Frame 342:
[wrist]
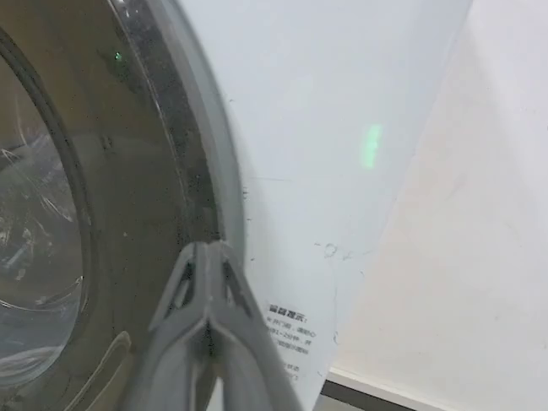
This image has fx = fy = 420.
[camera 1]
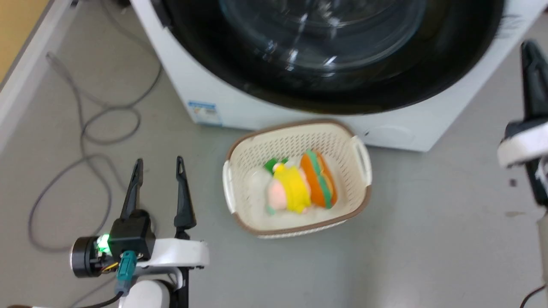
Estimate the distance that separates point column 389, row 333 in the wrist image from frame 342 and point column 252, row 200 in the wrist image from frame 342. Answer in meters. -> 0.670
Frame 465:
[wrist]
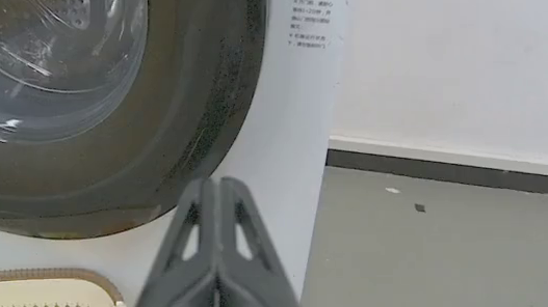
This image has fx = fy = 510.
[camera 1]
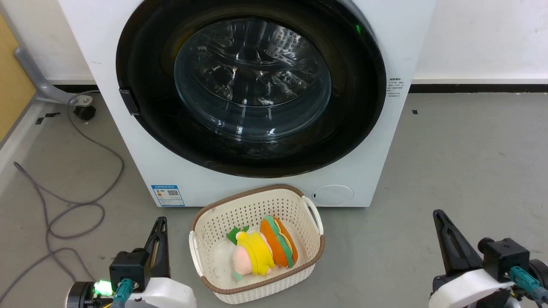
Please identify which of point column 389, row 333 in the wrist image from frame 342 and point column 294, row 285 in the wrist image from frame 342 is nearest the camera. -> point column 294, row 285 in the wrist image from frame 342
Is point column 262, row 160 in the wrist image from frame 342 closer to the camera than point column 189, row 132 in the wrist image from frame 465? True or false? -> true
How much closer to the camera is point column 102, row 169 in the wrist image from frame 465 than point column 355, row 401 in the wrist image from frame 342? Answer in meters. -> 0.390
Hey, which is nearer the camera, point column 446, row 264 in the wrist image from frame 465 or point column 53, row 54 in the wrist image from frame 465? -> point column 53, row 54 in the wrist image from frame 465
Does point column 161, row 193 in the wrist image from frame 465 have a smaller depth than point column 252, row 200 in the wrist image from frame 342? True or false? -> false
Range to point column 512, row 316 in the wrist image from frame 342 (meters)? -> 0.761
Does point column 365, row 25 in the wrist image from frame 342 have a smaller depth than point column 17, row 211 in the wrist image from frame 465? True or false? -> true
